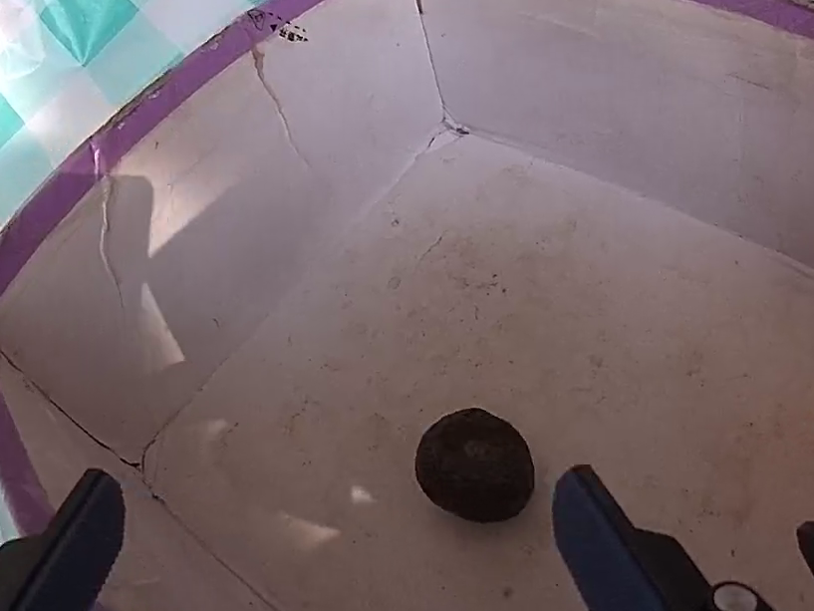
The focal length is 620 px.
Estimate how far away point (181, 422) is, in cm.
25.7
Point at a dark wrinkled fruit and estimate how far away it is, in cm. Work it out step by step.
Pixel: (472, 458)
Opposite edges: (452, 514), (500, 418)
Size in the image = √((500 − 452)² + (514 − 418)²) = 107 px
Physical size ≈ 3.5 cm
Depth = focal length × physical size ÷ size in the image = 620 × 3.5 ÷ 107 = 20.3 cm
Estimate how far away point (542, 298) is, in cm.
24.5
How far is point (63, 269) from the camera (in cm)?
19.7
